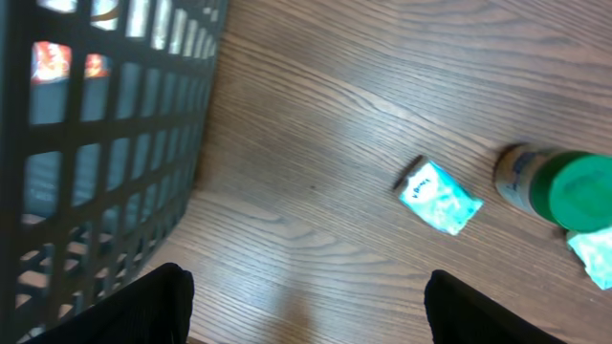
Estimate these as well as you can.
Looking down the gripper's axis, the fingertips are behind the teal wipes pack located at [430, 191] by 0.203 m.
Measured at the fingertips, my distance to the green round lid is 0.267 m.
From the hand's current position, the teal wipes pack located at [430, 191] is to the right.
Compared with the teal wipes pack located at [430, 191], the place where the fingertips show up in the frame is lower.
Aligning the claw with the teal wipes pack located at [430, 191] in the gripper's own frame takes 0.125 m to the right and 0.083 m down.
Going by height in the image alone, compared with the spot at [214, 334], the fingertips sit higher.
